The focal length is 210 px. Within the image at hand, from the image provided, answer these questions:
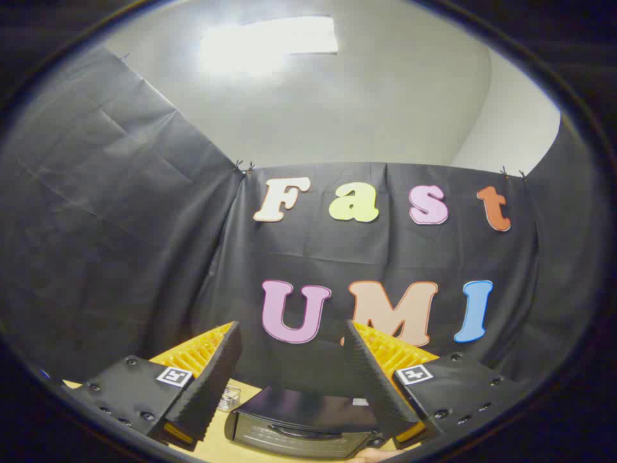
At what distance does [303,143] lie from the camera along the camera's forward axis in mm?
2327

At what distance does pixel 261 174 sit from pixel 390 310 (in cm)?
114.5

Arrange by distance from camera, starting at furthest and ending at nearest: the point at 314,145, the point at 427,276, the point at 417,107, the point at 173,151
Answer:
the point at 314,145 → the point at 417,107 → the point at 173,151 → the point at 427,276

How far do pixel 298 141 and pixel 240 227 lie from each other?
1.757 meters

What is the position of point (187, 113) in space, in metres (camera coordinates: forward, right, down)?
(1.875, -1.456, -1.702)

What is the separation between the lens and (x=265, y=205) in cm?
112.0

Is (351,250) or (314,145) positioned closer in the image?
(351,250)

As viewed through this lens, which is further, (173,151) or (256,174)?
(256,174)

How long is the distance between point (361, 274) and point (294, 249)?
316 mm

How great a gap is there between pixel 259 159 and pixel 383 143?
158.0 centimetres

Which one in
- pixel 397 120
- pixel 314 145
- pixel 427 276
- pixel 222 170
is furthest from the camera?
pixel 314 145

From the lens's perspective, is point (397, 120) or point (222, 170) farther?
point (397, 120)

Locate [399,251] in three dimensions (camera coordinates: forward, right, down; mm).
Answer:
(800, 372, 88)

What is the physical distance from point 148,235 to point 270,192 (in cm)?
70.8

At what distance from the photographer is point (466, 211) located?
80.0 cm

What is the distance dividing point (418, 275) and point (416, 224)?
0.868 feet

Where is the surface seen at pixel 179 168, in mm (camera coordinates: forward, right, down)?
(850, -624, -366)

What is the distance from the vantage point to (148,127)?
648 millimetres

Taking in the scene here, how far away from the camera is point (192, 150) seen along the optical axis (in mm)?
932

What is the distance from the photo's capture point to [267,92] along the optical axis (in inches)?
67.94

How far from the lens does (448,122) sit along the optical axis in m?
1.651

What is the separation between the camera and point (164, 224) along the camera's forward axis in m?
0.747

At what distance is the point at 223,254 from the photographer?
989mm
